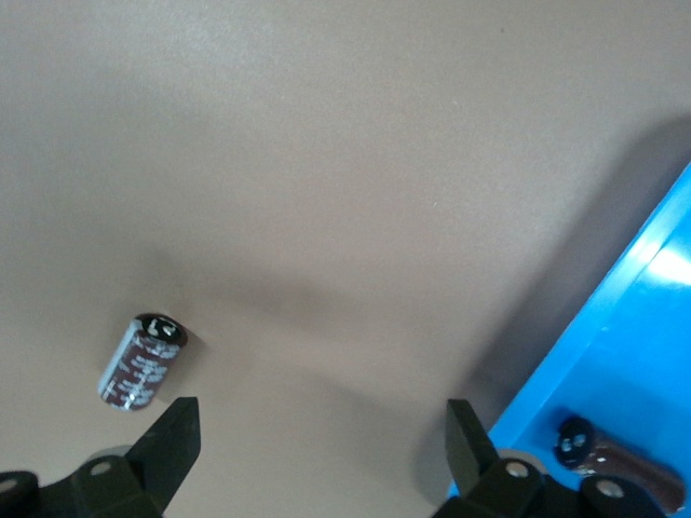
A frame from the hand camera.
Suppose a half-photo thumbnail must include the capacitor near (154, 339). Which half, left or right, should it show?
Left.
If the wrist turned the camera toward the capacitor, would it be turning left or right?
Left.
